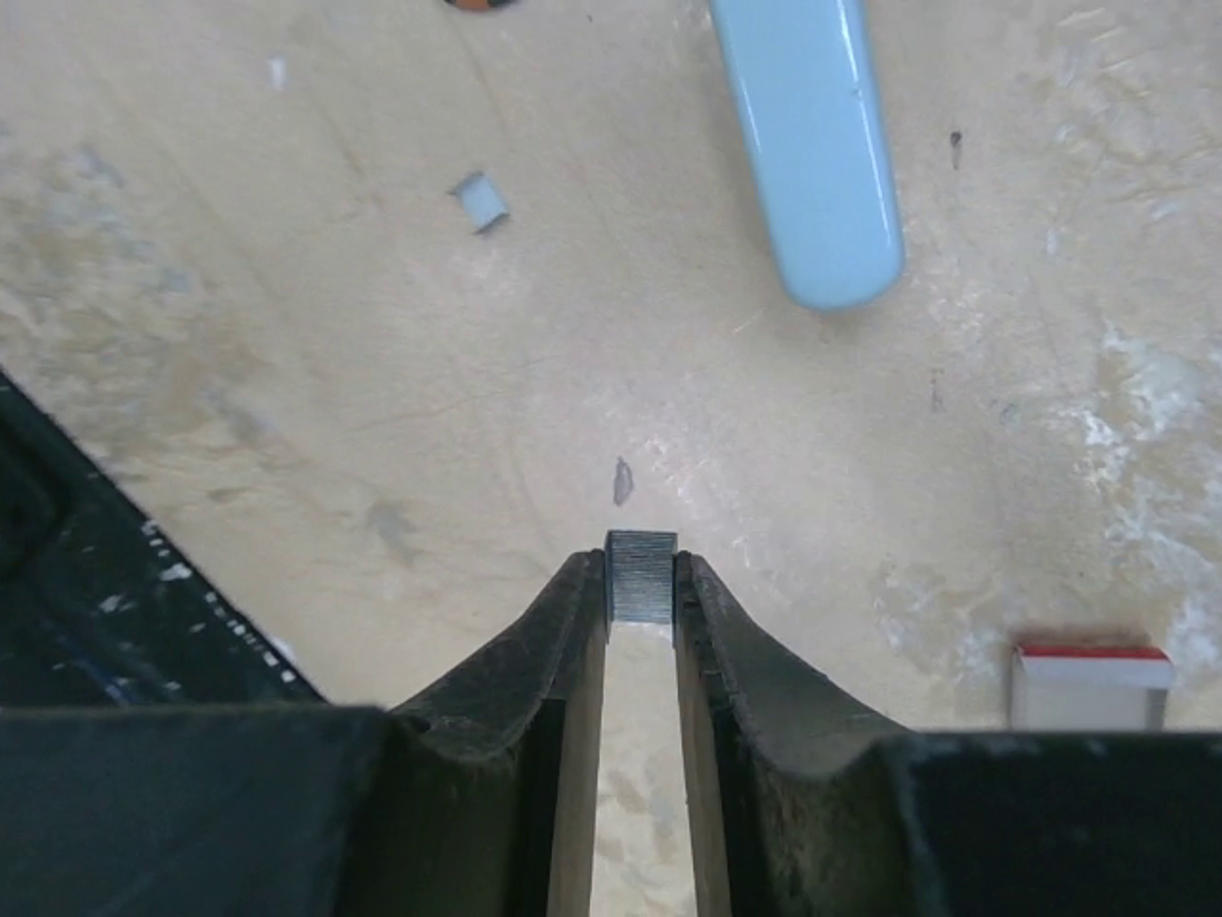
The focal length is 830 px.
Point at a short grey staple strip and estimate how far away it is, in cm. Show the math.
Location: (640, 553)
Endpoints: (637, 622), (641, 532)
Size in the image = √((641 − 637)² + (622 − 532)²) = 90 px
Physical size ≈ 1.7 cm
Depth = focal length × physical size / size in the image = 830 × 1.7 / 90 = 15.7 cm
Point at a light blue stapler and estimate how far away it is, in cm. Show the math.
Location: (860, 224)
Endpoints: (750, 159), (884, 135)
Size in the image = √((884 − 750)² + (159 − 135)²) = 136 px
Physical size ≈ 2.7 cm
Depth = focal length × physical size / size in the image = 830 × 2.7 / 136 = 16.5 cm
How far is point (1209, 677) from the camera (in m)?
0.233
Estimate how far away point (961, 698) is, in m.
0.249
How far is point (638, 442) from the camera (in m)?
0.240
